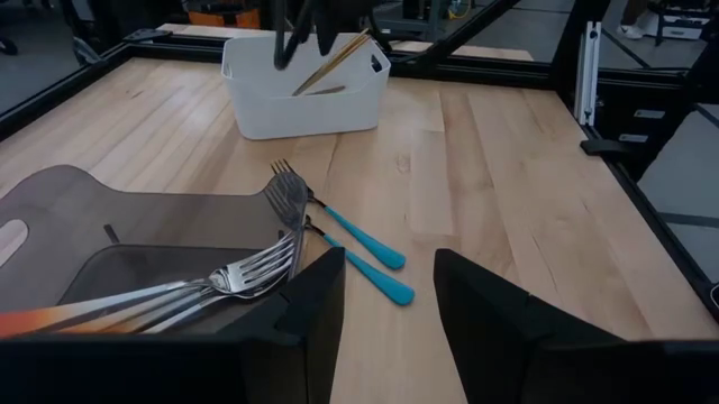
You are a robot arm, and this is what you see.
<question>Estimate depth: the blue handle at (x=388, y=256). Give it in m. Answer in JSON.</question>
<answer>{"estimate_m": 0.314}</answer>
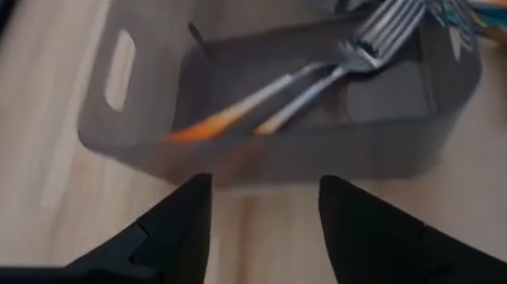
<question>Estimate depth: the fork at (x=367, y=50). Give it in m. Answer in JSON.</question>
<answer>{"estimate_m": 0.259}</answer>
